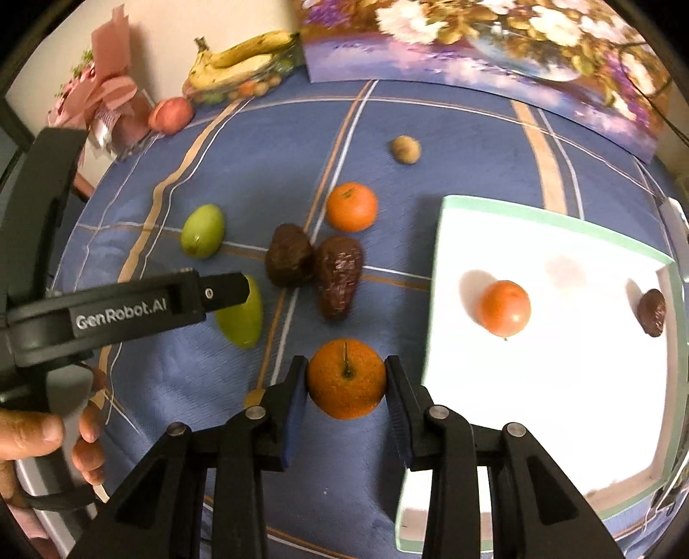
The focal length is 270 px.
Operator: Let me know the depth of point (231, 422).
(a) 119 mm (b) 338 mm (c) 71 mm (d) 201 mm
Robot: c
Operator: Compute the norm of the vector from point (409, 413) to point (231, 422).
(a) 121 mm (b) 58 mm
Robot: b
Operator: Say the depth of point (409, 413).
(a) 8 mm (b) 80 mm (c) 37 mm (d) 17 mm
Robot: b
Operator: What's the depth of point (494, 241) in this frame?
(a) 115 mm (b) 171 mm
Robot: b
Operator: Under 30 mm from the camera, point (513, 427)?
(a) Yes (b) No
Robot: b
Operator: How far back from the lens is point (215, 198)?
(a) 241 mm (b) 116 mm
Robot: a
